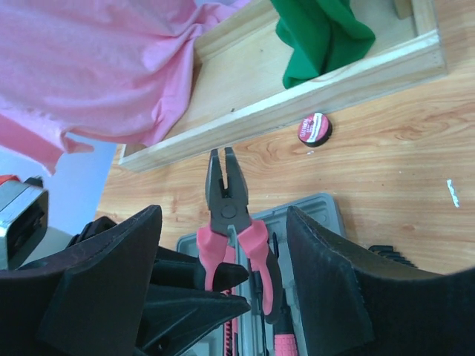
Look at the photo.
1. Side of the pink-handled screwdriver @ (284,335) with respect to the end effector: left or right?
right
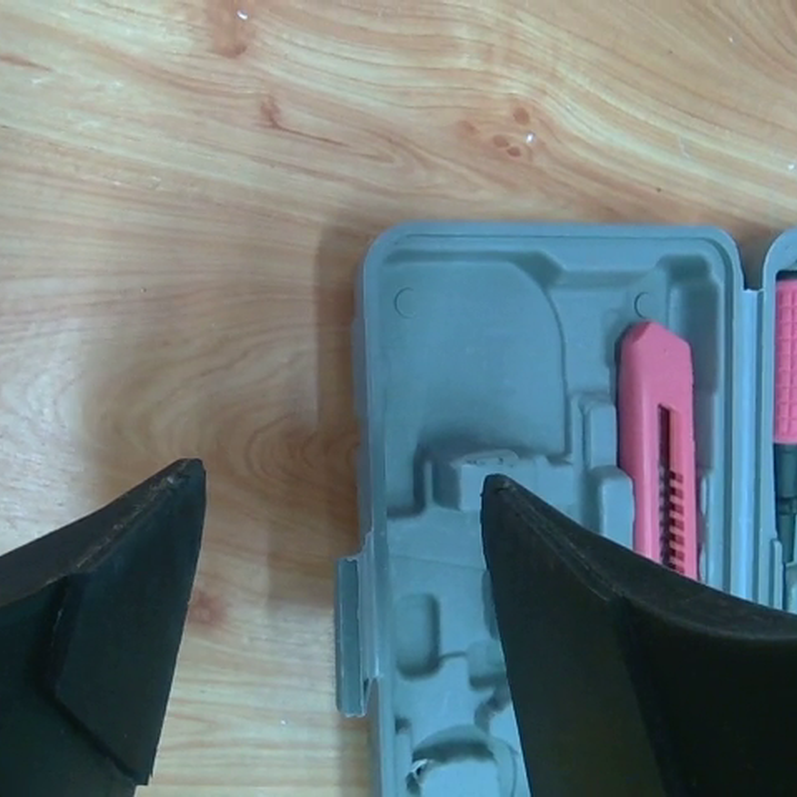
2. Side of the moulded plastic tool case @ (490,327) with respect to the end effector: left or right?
right
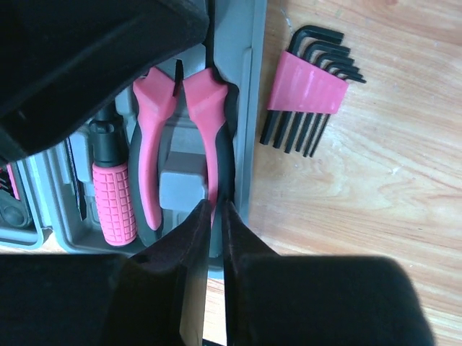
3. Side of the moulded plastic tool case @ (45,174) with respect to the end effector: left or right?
left
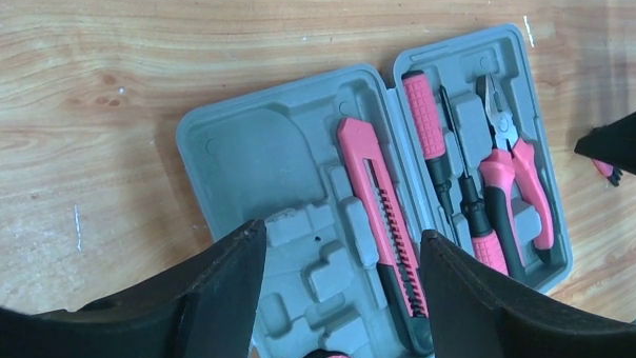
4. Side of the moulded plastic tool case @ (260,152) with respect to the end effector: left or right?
left
